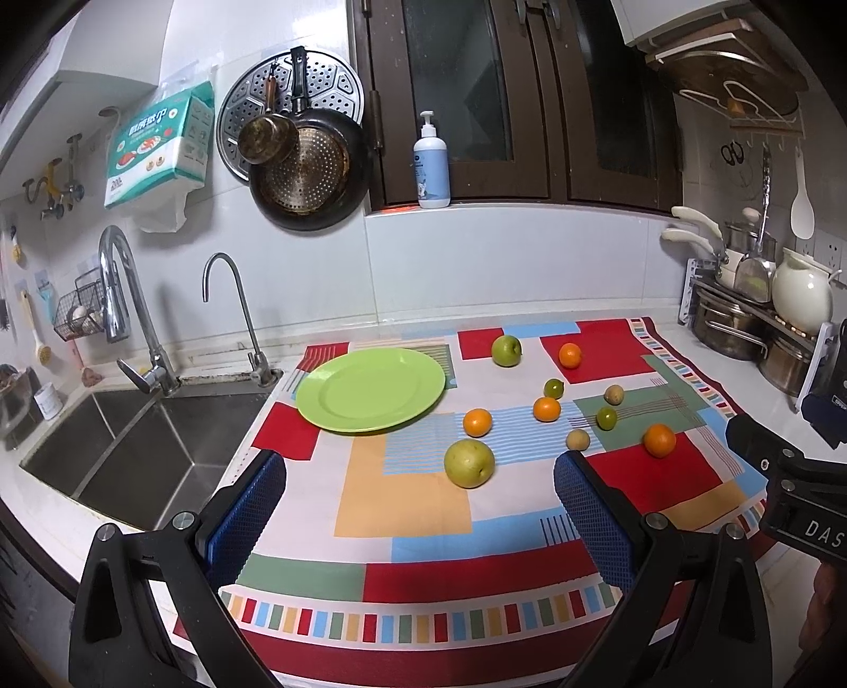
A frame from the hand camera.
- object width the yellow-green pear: 5.1 cm
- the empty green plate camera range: 48.2 cm
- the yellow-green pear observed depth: 29.3 cm
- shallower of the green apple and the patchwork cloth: the patchwork cloth
